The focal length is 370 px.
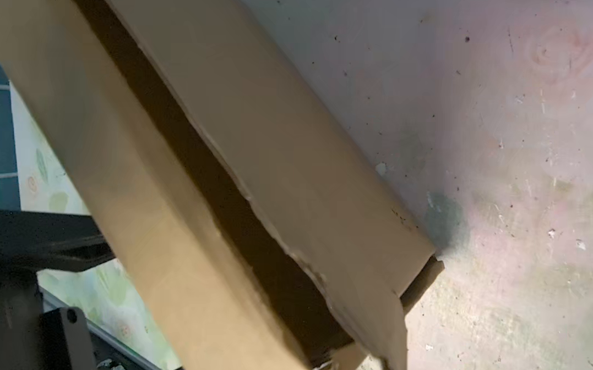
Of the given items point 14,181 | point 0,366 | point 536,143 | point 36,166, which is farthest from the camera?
point 14,181

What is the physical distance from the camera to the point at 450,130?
24.6 centimetres

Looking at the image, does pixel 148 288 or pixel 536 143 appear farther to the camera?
pixel 536 143

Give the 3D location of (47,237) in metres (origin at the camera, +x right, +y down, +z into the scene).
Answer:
(-0.102, 0.022, 0.191)

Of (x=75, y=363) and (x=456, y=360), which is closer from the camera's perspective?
(x=75, y=363)

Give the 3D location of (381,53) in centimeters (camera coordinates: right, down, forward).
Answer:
(6.5, -9.1, 27.1)

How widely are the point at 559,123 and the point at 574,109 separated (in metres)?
0.01

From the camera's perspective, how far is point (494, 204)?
233 mm

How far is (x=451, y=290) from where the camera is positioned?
26.0 centimetres

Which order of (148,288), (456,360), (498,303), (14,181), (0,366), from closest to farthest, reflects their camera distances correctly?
(148,288) < (0,366) < (498,303) < (456,360) < (14,181)

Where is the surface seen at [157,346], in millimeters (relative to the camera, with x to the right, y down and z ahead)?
(-163, 189, 516)

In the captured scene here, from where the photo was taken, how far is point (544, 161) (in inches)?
8.24

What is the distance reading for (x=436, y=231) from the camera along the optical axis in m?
0.26

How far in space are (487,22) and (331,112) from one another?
13.2 cm

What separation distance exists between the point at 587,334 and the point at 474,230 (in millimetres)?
96

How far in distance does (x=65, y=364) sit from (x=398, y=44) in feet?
0.85

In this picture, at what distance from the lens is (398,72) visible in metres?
0.27

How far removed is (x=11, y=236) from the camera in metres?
0.19

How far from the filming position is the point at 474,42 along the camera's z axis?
0.747ft

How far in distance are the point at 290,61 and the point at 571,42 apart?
0.689 ft

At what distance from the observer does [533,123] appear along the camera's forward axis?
8.29 inches

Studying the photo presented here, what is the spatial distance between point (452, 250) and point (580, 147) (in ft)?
0.36

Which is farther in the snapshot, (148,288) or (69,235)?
(69,235)
